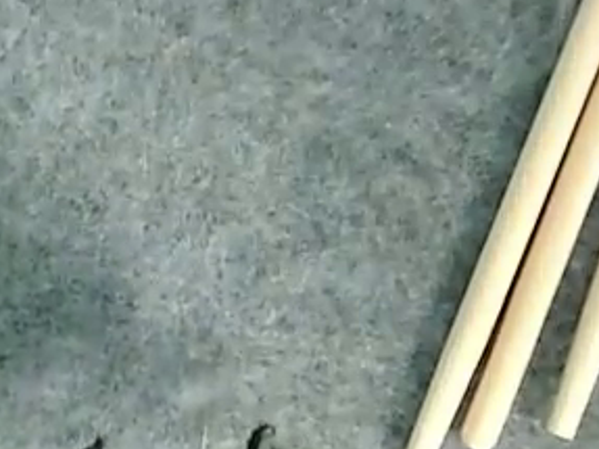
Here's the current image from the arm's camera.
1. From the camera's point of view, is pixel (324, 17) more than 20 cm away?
No.
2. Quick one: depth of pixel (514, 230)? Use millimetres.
149 mm.
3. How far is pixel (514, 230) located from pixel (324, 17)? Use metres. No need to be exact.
0.04 m.
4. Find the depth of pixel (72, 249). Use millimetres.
149 mm.
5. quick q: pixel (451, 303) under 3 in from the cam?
No.
